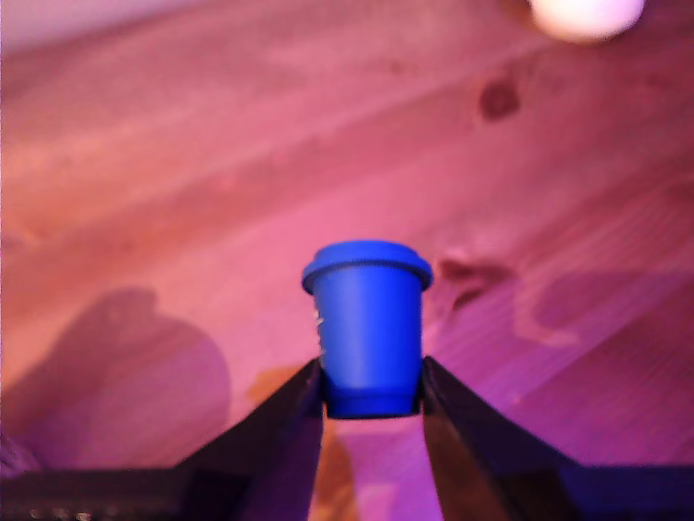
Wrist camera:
What's the length of the vector from the spot at (567, 440) to the pine table at (163, 195)?

Approx. 22.4 cm

The pine table at (163, 195) is how far from the camera?

Approx. 26.5 cm

What's the depth to the blue coffee capsule at (367, 326)?

Approx. 11.3 cm

Estimate depth: the spot at (567, 440).

Approx. 19.6 cm

Measure the straight-line distance from the blue coffee capsule at (367, 326) to the spot at (508, 276).

Approx. 14.7 cm

So how far away from us is the spot at (229, 291) in this picture?

Approx. 23.1 cm

Quick one: the spot at (553, 287) nearer the lens than the spot at (548, 83)?

Yes

Which lies at a shorter distance from the camera: the spot at (508, 276) or the spot at (310, 473)?

The spot at (310, 473)

